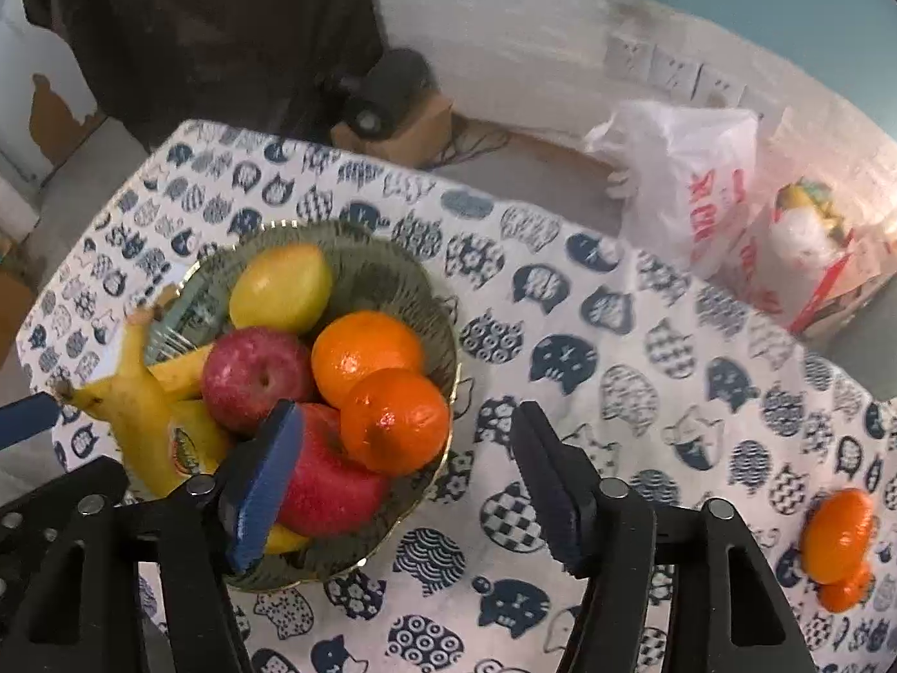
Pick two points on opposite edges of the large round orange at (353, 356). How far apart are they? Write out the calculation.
Physical size ≈ 6.1 cm
Edge pixels: (314, 374), (412, 330)
Size in pixels = √((412 − 314)² + (374 − 330)²) = 107 px
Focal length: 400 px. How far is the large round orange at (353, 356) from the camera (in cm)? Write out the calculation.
Distance = focal length × physical size / size in pixels = 400 × 6.1 / 107 = 22.8 cm
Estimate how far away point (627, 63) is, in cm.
52.3
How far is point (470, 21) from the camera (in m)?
0.64
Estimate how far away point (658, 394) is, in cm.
20.2
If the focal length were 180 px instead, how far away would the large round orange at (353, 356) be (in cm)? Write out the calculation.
Distance = focal length × physical size / size in pixels = 180 × 6.1 / 107 = 10.3 cm
